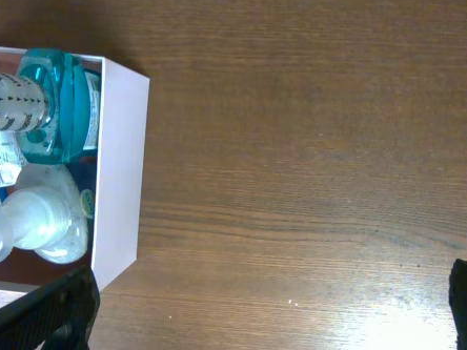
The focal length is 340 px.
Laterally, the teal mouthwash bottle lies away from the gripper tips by 13.5 cm left.
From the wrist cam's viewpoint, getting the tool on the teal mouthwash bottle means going up.
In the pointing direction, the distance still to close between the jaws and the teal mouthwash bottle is 12.9 cm.
